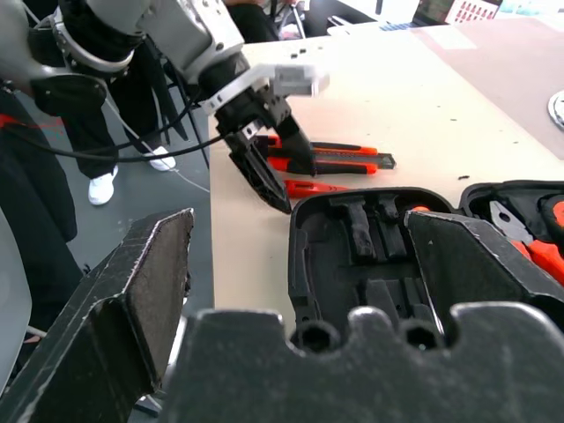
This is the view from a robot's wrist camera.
true distance the spot at (367, 130) to the spot at (292, 183)	5.7 in
the spot at (430, 77) camera range	20.8 in
farther one between the spot at (15, 82) and the spot at (367, 130)	The spot at (367, 130)
